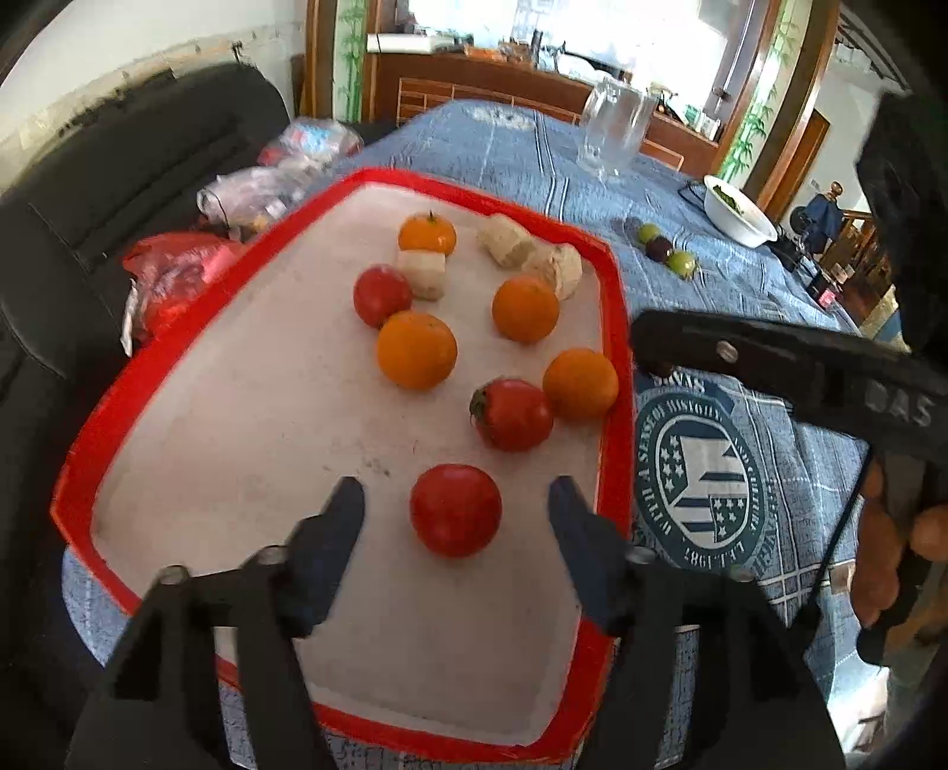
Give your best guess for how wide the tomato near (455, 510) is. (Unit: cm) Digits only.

3.1

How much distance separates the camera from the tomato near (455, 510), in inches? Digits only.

4.4

